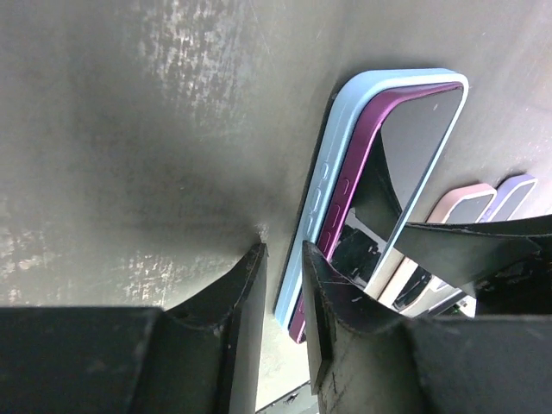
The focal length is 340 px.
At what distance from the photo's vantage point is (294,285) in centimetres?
17.2

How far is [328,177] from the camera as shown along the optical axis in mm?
131

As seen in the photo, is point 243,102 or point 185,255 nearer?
point 243,102

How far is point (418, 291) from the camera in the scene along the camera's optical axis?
34.1cm

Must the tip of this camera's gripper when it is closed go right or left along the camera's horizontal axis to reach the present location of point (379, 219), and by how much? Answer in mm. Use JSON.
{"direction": "right", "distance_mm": 47}

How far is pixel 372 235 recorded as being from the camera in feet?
0.55

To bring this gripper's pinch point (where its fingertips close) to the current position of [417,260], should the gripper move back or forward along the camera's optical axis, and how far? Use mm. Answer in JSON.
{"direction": "forward", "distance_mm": 66}

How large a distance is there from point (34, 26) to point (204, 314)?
6.5 centimetres

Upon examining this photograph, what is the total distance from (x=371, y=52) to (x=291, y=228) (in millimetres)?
78

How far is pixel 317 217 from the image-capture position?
14.2 cm

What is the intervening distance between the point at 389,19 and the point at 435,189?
145mm

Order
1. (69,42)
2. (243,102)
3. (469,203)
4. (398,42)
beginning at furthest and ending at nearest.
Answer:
(469,203) → (398,42) → (243,102) → (69,42)

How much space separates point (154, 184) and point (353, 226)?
87mm

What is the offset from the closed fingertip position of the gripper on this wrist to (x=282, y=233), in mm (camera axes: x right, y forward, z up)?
(0, 3, 8)

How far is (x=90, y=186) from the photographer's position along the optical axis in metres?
0.09

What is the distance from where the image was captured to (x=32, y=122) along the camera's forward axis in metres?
0.07

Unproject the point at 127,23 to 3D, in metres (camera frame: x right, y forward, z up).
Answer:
(-0.032, 0.070, 0.039)

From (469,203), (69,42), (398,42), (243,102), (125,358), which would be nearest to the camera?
(125,358)

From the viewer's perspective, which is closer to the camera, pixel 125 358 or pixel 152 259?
pixel 125 358

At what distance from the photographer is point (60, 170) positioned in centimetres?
8.0

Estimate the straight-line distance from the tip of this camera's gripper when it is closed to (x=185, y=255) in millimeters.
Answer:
44

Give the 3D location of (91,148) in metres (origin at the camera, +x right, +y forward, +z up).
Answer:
(-0.046, 0.082, 0.014)

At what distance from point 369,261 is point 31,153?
0.16m

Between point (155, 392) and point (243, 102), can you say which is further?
point (243, 102)

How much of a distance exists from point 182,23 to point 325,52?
47mm

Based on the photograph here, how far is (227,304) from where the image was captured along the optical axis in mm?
81

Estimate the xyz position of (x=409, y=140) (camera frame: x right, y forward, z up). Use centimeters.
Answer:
(5.2, 13.5, 2.7)
